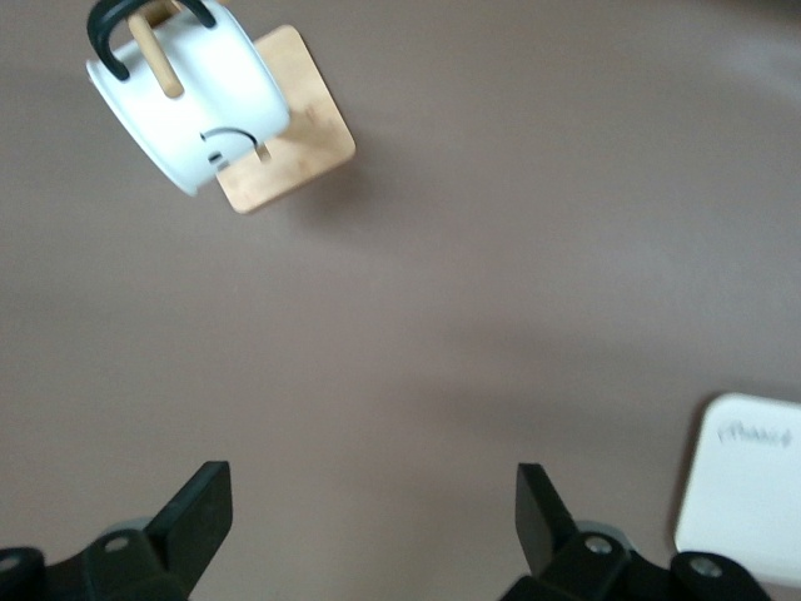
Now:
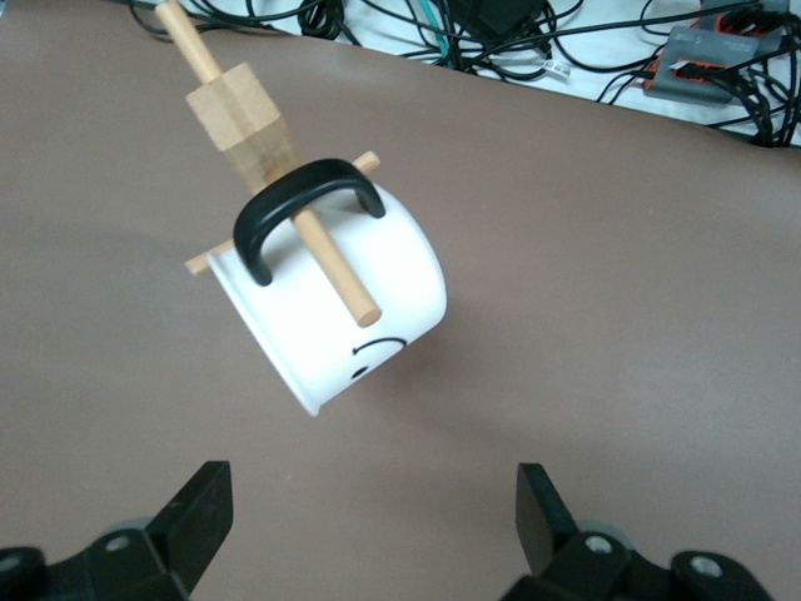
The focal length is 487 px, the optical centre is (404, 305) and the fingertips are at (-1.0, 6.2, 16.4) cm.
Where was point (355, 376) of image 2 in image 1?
[213, 160]
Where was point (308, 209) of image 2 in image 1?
[139, 14]
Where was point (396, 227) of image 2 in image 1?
[227, 36]
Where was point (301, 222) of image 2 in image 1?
[132, 23]
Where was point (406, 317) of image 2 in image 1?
[246, 112]
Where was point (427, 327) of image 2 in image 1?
[274, 126]
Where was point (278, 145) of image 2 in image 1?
out of view
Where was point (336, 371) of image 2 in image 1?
[191, 152]
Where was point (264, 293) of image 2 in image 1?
[125, 88]
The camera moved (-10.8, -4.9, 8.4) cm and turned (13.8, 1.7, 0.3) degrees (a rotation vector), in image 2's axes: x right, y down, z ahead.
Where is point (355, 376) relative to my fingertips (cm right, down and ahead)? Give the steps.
Same point in image 1: (213, 160)
Lens distortion: small
Corrected for the turn = (213, 160) rotated by (-13.8, -1.7, -0.3) degrees = (204, 281)
Disparity in x = 204 - 355 = -151 px
Pixels from centre = 204 - 404 = -200 px
Depth = (focal length * move right - pixels from centre * move ahead) / disparity = (487 * (-10.8) - (-200) * 8.4) / (-151) = (-5259.6 - (-1680)) / (-151) = -3579.6 / (-151) = 23.7 cm
Right of the camera = (x - centre x) * depth / focal length = (355 - 404) * 23.7 / 487 = -2.4 cm
Down from the camera = (y - centre y) * depth / focal length = (376 - 305) * 23.7 / 487 = 3.5 cm
From the fingertips = (right, down, depth) - fingertips = (-2.4, 3.5, 23.7) - (-1.0, 6.2, 16.4) = (-1.4, -2.7, 7.3) cm
Is that point where the fingertips would close? no
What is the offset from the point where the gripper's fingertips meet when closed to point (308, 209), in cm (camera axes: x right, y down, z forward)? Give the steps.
Same point in image 1: (139, 14)
Lens distortion: small
Corrected for the turn = (139, 14) rotated by (-13.8, -1.7, -0.3) degrees = (147, 154)
Disparity in x = 147 - 308 = -161 px
Pixels from centre = 147 - 404 = -257 px
Depth = (focal length * move right - pixels from centre * move ahead) / disparity = (487 * (-10.8) - (-257) * 8.4) / (-161) = (-5259.6 - (-2158.8)) / (-161) = -3100.8 / (-161) = 19.3 cm
Right of the camera = (x - centre x) * depth / focal length = (308 - 404) * 19.3 / 487 = -3.8 cm
Down from the camera = (y - centre y) * depth / focal length = (209 - 305) * 19.3 / 487 = -3.8 cm
From the fingertips = (right, down, depth) - fingertips = (-3.8, -3.8, 19.3) - (-1.0, 6.2, 16.4) = (-2.8, -10.0, 2.9) cm
Is that point where the fingertips would close? no
